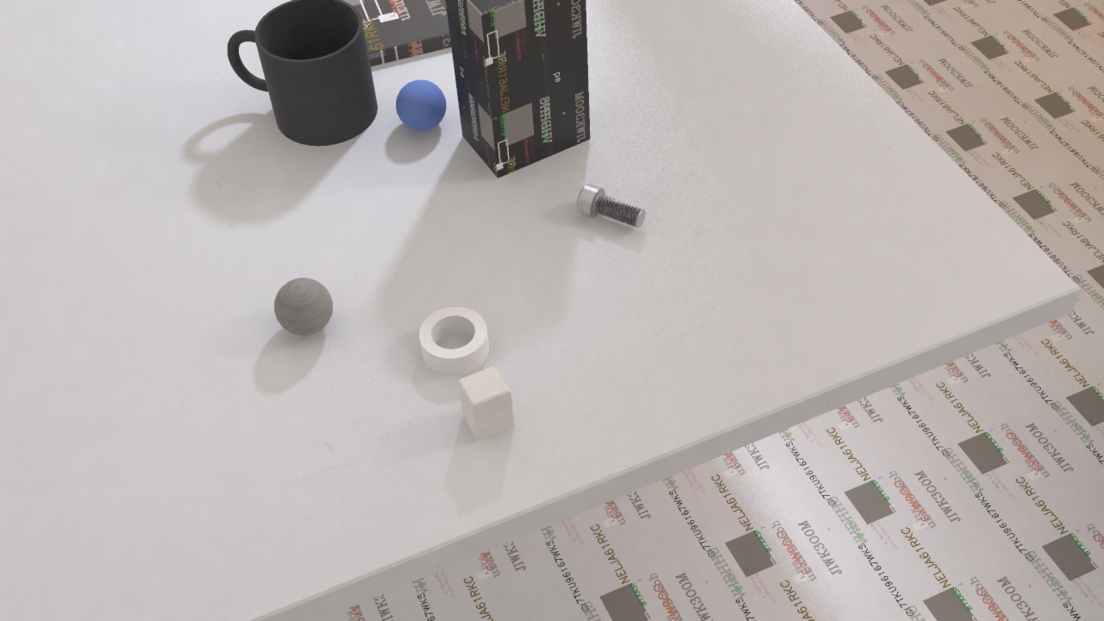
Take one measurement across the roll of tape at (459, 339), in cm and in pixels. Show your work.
Real span ≈ 4.8 cm
Edge pixels: (421, 346), (487, 335)
Span in pixels = √((487 - 421)² + (346 - 335)²) = 67 px
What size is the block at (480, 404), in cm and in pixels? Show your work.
Real span ≈ 3.7 cm
Edge pixels: (462, 412), (510, 393)
Span in pixels = √((510 - 462)² + (412 - 393)²) = 52 px
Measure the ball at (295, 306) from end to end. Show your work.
Real span ≈ 4.1 cm
Edge pixels: (274, 306), (332, 306)
Span in pixels = 332 - 274 = 58 px
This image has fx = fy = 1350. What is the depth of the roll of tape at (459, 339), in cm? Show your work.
Distance = focal length × real span / span in pixels = 1350 × 4.8 / 67 = 96.7 cm
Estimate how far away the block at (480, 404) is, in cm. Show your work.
Distance = focal length × real span / span in pixels = 1350 × 3.7 / 52 = 96.1 cm
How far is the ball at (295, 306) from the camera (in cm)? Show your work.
Distance = focal length × real span / span in pixels = 1350 × 4.1 / 58 = 95.4 cm
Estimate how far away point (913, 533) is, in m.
1.642
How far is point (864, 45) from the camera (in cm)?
228.0
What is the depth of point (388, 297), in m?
1.024
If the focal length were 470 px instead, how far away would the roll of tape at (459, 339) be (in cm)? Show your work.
Distance = focal length × real span / span in pixels = 470 × 4.8 / 67 = 33.7 cm
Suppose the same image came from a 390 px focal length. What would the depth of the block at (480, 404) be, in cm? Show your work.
Distance = focal length × real span / span in pixels = 390 × 3.7 / 52 = 27.8 cm
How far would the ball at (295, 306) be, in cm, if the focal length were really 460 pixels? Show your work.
Distance = focal length × real span / span in pixels = 460 × 4.1 / 58 = 32.5 cm
